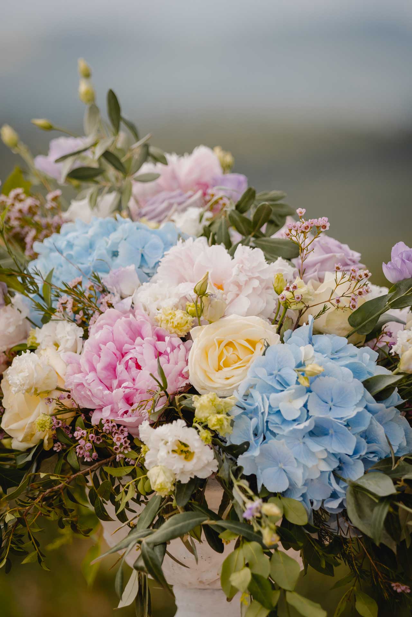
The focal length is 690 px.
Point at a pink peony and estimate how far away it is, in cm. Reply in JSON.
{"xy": [124, 368], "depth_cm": 56.3}
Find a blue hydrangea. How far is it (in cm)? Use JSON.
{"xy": [103, 248], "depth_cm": 65.9}
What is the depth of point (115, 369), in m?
0.563
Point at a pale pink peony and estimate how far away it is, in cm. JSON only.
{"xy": [224, 274], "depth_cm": 58.4}
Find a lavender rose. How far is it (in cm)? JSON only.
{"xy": [328, 258], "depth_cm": 63.1}
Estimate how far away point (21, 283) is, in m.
0.658
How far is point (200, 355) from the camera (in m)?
0.525
